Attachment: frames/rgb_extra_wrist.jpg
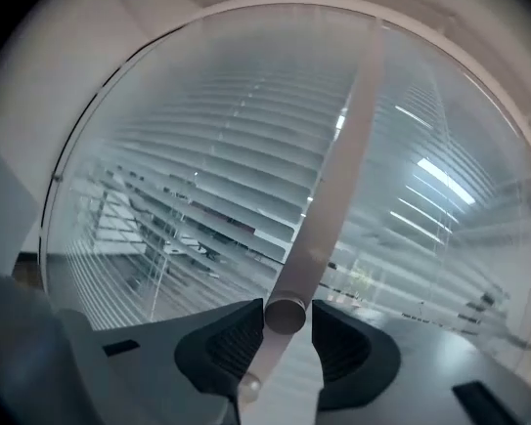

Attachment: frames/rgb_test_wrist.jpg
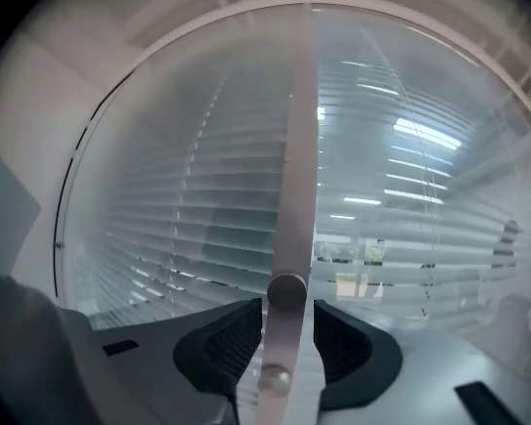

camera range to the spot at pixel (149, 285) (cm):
19.5
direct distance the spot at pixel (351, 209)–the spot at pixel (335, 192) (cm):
2.5
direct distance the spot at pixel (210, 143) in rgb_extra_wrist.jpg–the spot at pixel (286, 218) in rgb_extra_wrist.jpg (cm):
14.1
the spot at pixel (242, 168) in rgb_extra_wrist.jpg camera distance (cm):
16.8
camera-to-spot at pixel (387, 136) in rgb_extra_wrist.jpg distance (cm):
13.6
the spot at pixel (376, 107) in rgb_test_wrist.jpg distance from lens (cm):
15.0
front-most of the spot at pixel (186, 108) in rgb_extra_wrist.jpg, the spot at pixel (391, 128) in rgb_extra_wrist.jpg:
spot at pixel (391, 128) in rgb_extra_wrist.jpg
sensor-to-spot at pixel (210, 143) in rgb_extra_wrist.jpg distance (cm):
18.6
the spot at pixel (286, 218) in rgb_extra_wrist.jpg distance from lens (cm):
14.8
